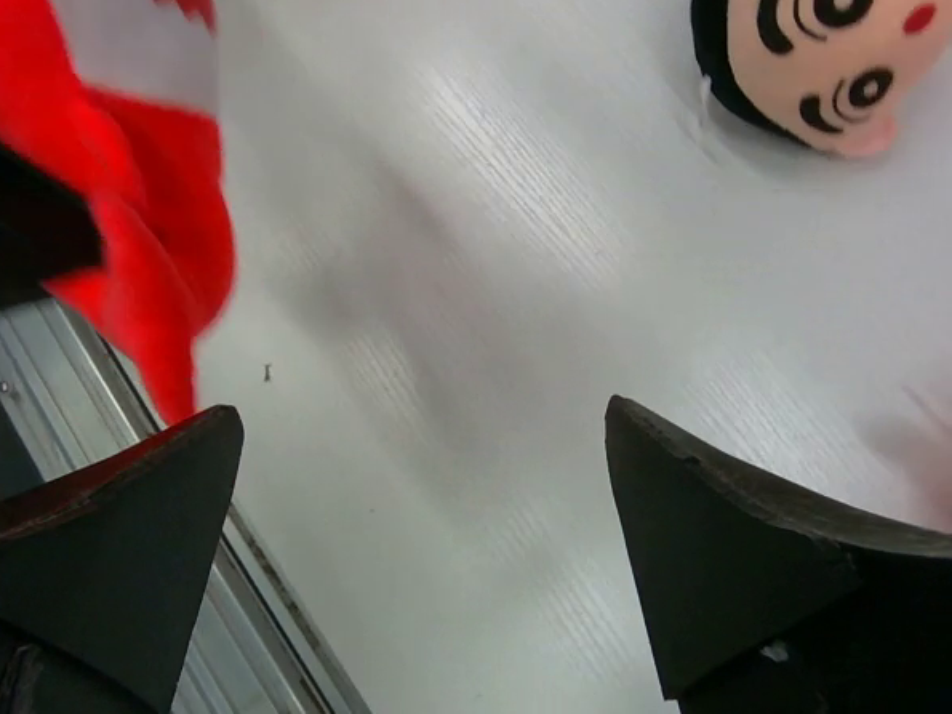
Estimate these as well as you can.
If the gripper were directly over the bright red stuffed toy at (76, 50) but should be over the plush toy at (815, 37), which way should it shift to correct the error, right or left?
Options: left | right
right

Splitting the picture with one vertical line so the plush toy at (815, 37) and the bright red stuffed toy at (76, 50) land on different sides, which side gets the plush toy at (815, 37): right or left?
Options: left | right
right

